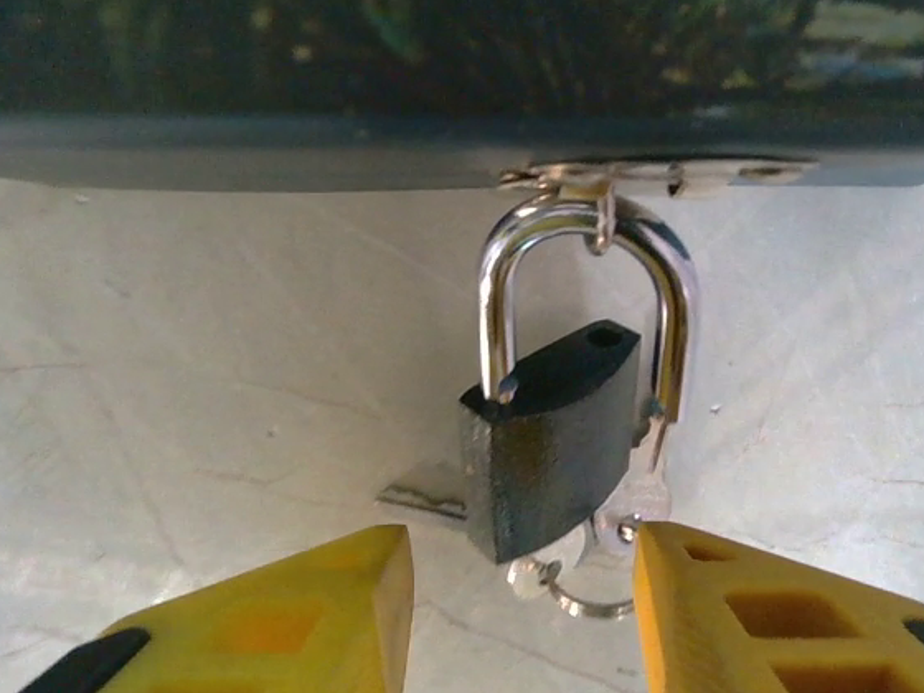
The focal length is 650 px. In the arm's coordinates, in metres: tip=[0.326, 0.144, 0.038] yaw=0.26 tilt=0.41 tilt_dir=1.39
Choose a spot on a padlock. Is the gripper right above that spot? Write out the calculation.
Padlock: pixel (546, 419)
Spot straight below the gripper: (517, 548)
Offset right in the picture ≈ 0.003 m
Offset up in the picture ≈ 0.021 m
Picture right, in the arm's axes = (cos(yaw), sin(yaw)) = (cos(0.26), sin(0.26)) = (0.966, 0.257)
Picture up, in the arm's axes = (-sin(yaw), cos(yaw)) = (-0.257, 0.966)
Move = offset right * picture right + offset up * picture up = 0.003 * (0.966, 0.257) + 0.021 * (-0.257, 0.966) = (-0.002, 0.021) m
Goal = tip + move = (0.326, 0.144) + (-0.002, 0.021) = (0.324, 0.165) m
Length of the move = sqrt((-0.002)^2 + 0.021^2) = 0.021 m
Lined up (within 0.02 m)? 0.021 >= 0.02, so no
